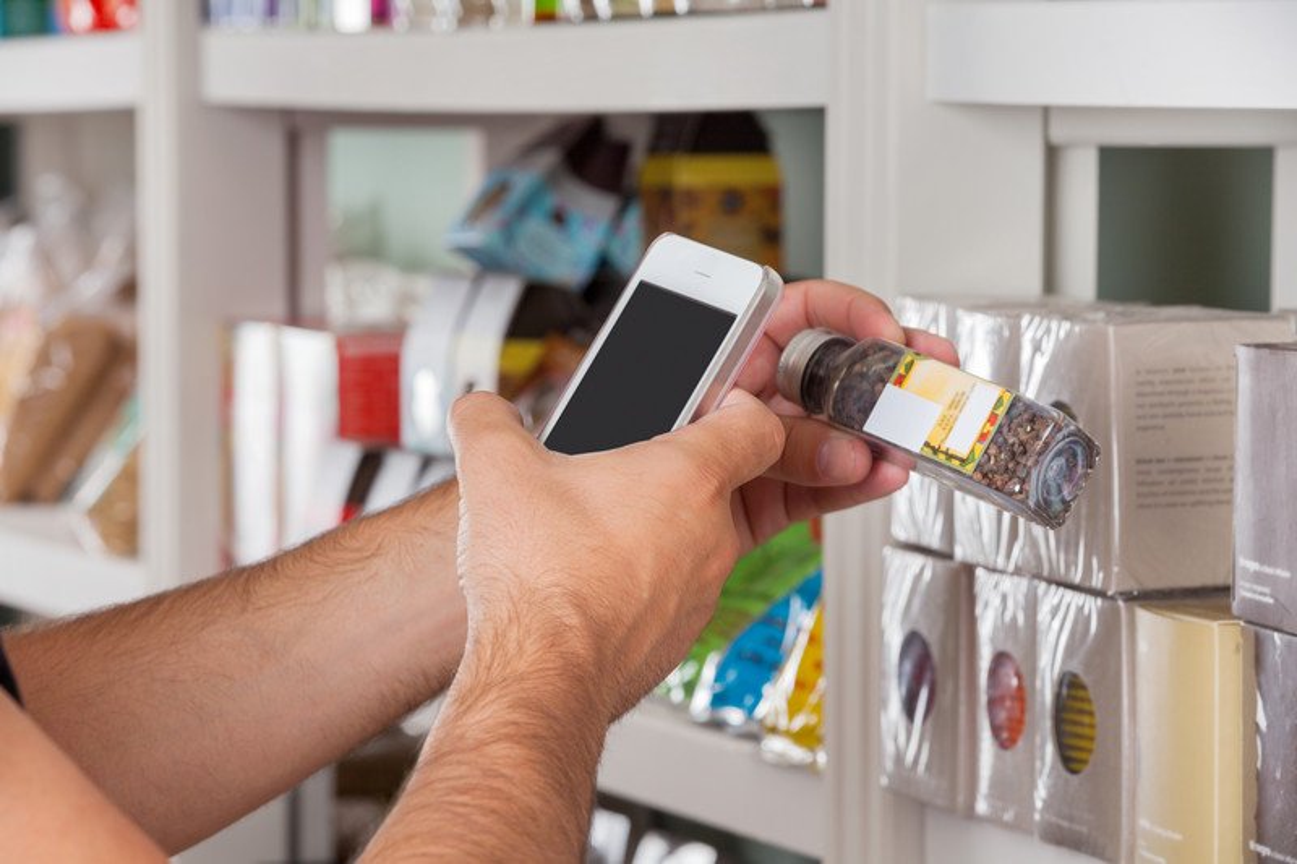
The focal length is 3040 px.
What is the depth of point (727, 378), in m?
1.376
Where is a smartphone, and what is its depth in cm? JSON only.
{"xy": [663, 347], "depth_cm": 140.9}
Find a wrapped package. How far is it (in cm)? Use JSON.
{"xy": [1080, 720], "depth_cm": 142.5}
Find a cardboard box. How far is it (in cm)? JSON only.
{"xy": [928, 680], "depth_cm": 151.6}
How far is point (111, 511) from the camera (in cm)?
224.5
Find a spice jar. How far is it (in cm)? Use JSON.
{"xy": [944, 423], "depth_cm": 133.9}
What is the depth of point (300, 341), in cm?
205.7
